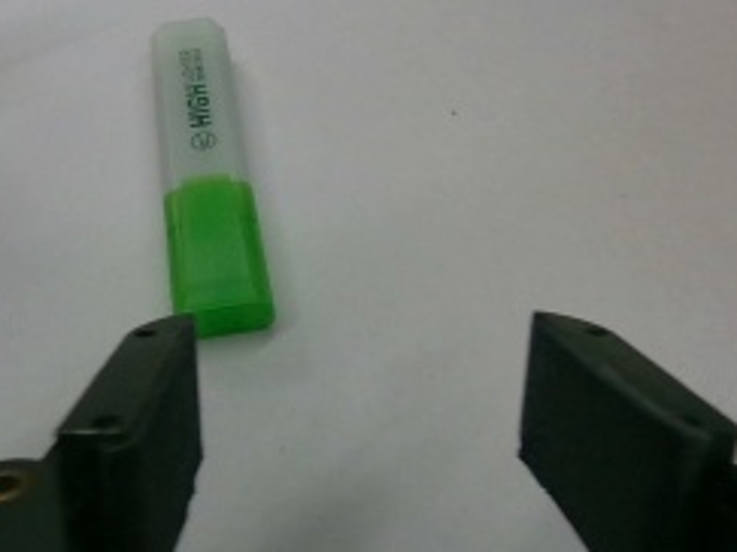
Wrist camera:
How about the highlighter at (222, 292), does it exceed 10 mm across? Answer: Yes.
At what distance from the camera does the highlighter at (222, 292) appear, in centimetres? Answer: 15.7 cm or so.
